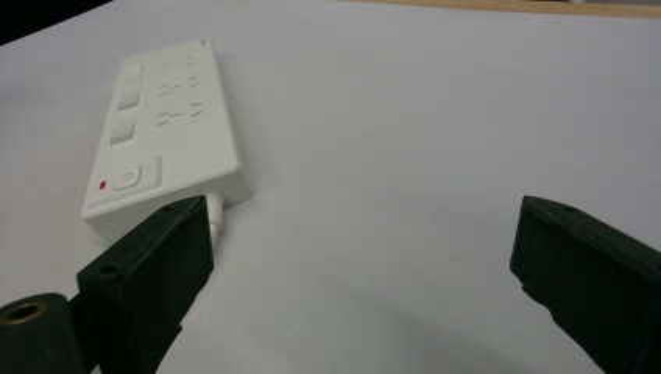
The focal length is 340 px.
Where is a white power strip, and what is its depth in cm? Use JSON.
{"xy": [169, 155], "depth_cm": 20.0}
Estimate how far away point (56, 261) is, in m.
0.186
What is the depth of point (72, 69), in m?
0.382
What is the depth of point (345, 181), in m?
0.201
